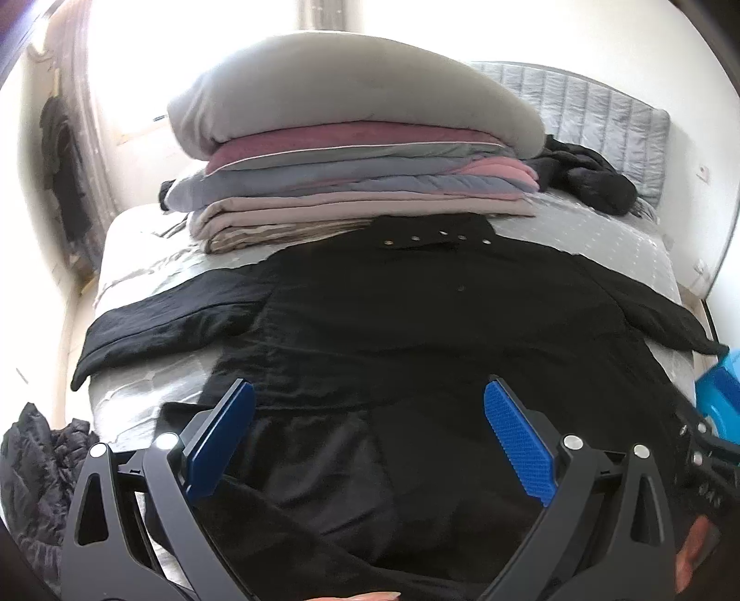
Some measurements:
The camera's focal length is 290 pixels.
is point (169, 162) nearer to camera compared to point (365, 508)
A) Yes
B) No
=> B
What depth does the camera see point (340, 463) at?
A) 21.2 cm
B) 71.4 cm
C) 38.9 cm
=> A
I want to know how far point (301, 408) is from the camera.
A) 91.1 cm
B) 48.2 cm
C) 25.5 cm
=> C
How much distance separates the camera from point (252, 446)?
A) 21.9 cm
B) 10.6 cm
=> A
